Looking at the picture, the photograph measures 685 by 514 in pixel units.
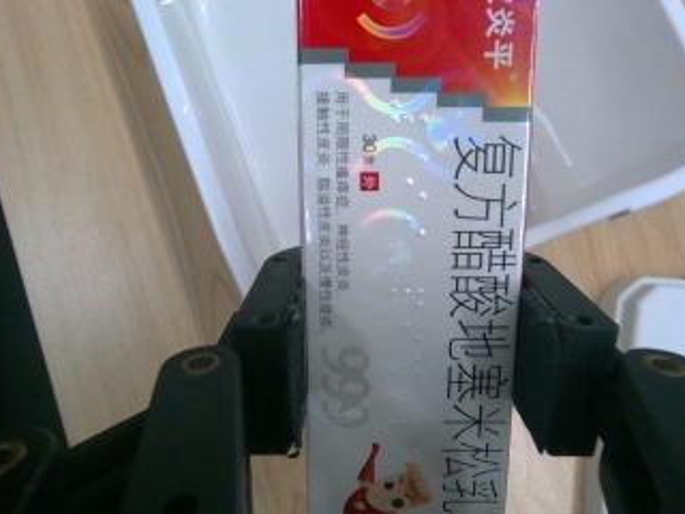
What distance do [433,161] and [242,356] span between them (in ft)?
0.145

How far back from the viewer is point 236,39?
0.289m

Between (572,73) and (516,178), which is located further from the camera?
(572,73)

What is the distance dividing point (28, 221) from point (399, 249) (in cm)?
26.8

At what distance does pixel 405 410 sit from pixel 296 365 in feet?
0.073

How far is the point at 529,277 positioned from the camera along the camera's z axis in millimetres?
85

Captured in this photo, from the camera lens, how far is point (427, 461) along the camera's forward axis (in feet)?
0.280

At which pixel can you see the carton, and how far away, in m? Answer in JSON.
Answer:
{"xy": [414, 213], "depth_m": 0.079}

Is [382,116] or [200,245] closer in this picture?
[382,116]

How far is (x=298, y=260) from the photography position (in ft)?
0.315

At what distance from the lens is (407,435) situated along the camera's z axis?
8.5 centimetres

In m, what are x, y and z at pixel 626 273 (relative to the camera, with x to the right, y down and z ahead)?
(0.175, 0.010, 0.277)

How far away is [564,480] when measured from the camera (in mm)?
257

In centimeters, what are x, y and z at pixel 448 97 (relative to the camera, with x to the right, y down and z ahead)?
(1.7, -2.6, 7.5)

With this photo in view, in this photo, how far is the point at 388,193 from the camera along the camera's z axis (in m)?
0.079

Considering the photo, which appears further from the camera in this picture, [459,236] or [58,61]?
[58,61]

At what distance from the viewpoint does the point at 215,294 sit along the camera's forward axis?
0.875 ft

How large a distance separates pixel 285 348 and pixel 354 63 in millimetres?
47
